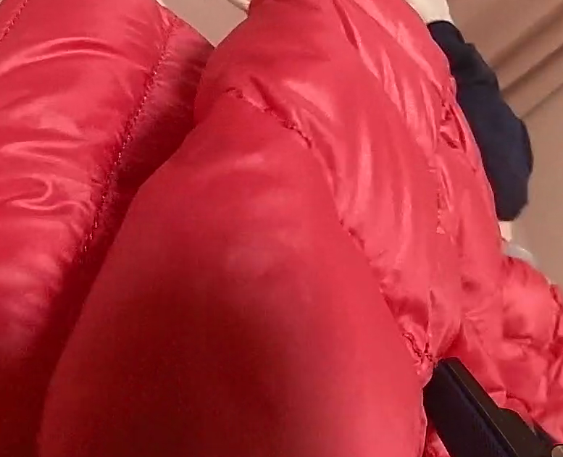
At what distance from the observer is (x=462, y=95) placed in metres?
0.582

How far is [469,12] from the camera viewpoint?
118.5 centimetres

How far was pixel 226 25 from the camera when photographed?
0.345m

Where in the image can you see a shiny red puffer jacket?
[169, 172]

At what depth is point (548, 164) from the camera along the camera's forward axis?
1.299 meters

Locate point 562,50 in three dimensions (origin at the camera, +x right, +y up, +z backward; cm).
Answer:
(99.9, 61.6, -124.7)

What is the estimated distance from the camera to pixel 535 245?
1210 millimetres

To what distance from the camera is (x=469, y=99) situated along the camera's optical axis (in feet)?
1.914

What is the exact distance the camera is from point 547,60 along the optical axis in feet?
4.202

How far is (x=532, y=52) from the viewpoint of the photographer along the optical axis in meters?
1.270

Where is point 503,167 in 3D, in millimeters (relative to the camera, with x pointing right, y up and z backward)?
(335, 91, -609)
